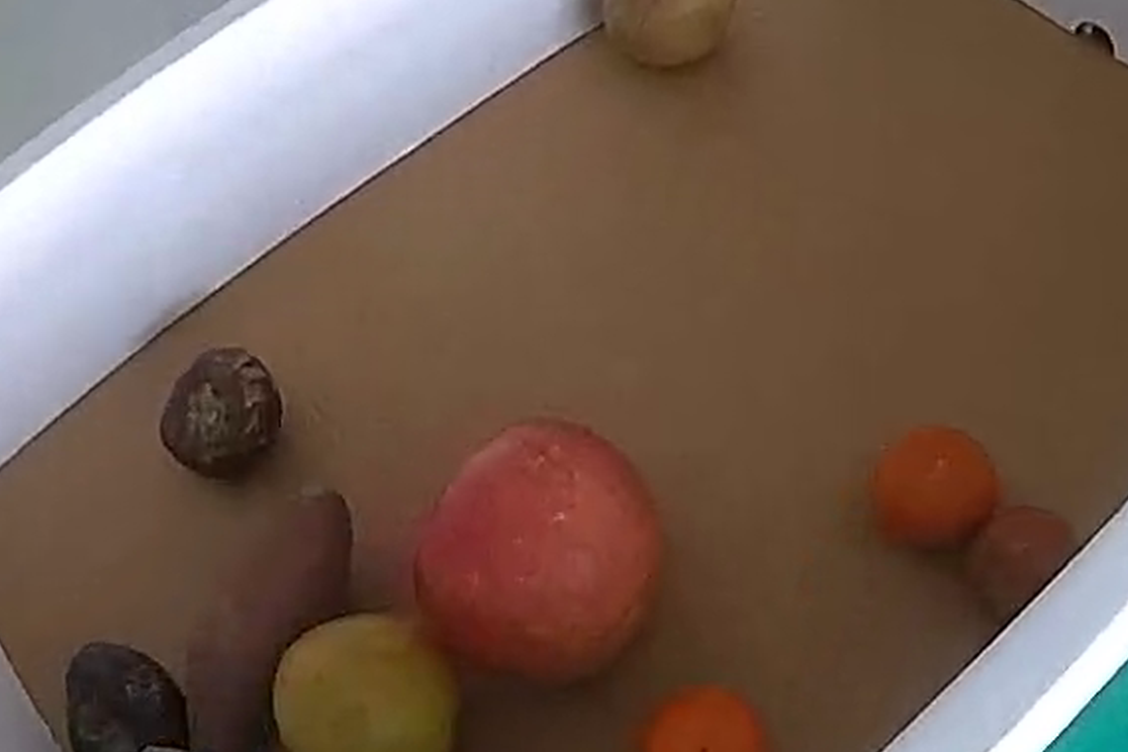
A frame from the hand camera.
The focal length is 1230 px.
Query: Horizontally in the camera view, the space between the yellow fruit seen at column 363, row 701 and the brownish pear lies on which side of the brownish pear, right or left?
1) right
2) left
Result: 2) left
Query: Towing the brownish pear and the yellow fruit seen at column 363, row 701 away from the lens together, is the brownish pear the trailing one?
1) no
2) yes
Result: 1) no
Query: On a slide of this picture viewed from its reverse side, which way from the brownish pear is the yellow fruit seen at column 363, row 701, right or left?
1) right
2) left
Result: 1) right
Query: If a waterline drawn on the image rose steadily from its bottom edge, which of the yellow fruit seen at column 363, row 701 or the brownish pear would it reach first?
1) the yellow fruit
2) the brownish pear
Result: 1) the yellow fruit
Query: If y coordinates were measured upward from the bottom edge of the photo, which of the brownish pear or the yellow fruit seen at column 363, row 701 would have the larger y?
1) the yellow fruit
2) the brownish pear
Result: 2) the brownish pear
